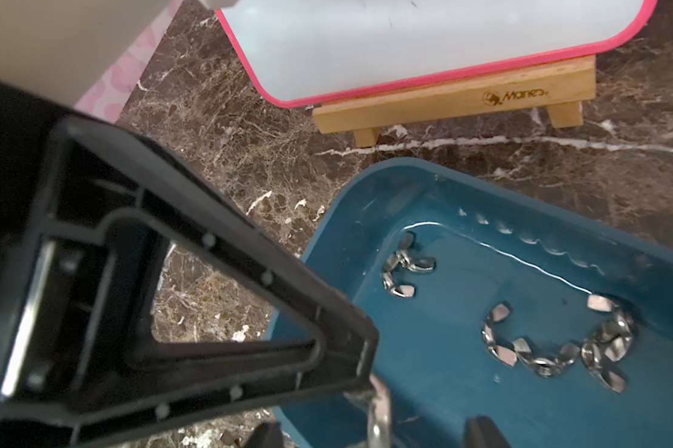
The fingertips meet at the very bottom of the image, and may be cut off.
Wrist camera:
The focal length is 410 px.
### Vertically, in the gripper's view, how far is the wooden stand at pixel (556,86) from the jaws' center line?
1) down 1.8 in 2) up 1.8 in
2) up 1.8 in

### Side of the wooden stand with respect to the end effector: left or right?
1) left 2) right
2) right

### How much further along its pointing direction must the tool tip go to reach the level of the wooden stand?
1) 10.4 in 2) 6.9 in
2) 6.9 in

